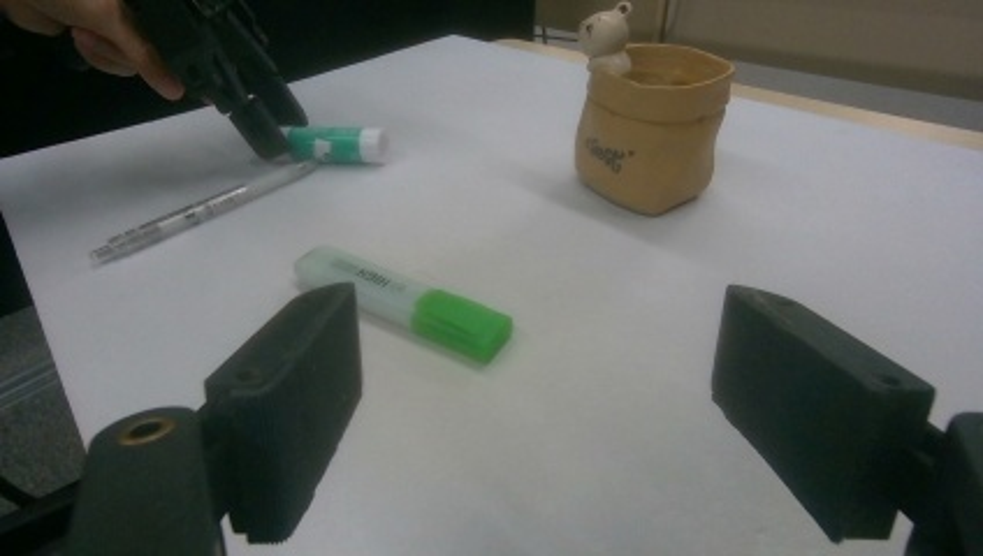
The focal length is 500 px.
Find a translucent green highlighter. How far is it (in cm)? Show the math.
Location: (434, 313)
Opposite edges: (393, 320), (410, 281)
Size in the image = √((410 − 393)² + (320 − 281)²) = 43 px
True size ≈ 2.0 cm
Depth = focal length × true size ÷ size in the image = 500 × 2.0 ÷ 43 = 23.3 cm
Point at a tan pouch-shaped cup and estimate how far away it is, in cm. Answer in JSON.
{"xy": [652, 110], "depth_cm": 25.9}
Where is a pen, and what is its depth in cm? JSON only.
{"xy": [165, 225], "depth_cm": 30.5}
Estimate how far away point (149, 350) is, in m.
0.234
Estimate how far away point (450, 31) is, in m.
1.175
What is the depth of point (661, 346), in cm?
22.2
